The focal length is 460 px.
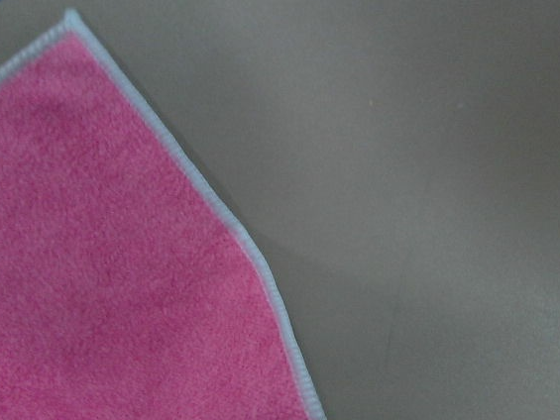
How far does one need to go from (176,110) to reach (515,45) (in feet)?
0.539

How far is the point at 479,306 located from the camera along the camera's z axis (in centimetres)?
23.0

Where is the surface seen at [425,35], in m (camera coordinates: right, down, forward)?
(0.069, -0.083, 0.214)

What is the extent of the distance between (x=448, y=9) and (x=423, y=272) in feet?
0.417

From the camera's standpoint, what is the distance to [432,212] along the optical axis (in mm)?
224

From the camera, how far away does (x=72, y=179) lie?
216 millimetres

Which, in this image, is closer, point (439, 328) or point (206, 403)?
point (206, 403)

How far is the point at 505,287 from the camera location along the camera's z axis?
22.9 centimetres

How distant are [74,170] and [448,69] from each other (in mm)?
183

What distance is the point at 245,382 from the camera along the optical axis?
0.211 meters

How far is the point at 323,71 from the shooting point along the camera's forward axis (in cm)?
21.6

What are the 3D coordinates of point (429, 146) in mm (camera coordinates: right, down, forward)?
(73, -31, 220)

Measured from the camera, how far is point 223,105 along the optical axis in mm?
218

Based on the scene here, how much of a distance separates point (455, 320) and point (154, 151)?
17.1 cm

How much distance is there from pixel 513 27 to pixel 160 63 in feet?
0.553

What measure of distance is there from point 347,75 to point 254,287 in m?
0.110

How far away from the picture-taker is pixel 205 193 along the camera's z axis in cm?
21.9

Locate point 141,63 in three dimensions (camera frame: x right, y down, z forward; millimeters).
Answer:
(-65, -69, 216)

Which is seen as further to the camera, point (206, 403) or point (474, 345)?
point (474, 345)

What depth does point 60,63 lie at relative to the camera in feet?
0.701
